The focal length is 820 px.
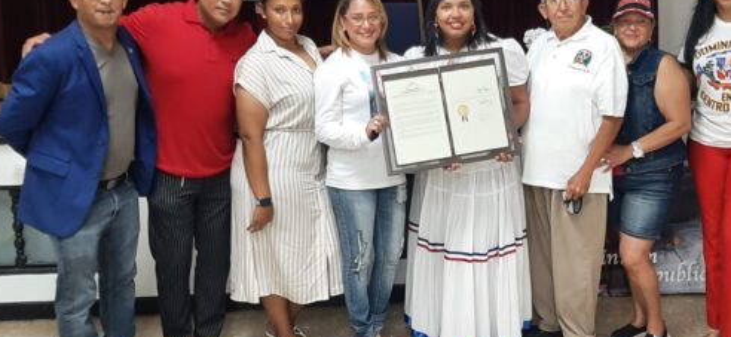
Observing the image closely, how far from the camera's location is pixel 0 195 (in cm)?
320

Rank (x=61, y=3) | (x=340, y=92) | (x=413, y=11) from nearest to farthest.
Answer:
(x=340, y=92) → (x=413, y=11) → (x=61, y=3)

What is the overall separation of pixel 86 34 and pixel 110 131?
0.27 m

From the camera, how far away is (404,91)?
2.37m

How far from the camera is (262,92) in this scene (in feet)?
7.88

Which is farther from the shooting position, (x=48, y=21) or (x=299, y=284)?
(x=48, y=21)

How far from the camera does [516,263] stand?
2579 millimetres

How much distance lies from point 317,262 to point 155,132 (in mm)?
637

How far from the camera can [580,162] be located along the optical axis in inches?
97.6

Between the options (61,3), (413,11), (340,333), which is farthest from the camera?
(61,3)

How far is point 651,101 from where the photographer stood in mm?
2495

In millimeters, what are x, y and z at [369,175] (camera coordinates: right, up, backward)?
(13, -22, -2477)

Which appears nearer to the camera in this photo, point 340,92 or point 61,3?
point 340,92

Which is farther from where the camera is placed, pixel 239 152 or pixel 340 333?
pixel 340 333

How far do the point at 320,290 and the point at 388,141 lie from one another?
1.91 ft

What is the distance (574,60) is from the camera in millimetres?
2426

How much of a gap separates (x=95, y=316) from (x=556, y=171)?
74.9 inches

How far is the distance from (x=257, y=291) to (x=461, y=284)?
65 cm

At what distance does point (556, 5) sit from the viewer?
7.94 feet

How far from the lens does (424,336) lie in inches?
109

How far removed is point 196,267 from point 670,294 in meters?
1.90

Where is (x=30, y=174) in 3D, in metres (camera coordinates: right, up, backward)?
(-0.92, -0.02, -2.34)

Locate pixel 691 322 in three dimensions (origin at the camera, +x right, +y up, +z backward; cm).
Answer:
(123, -59, -301)
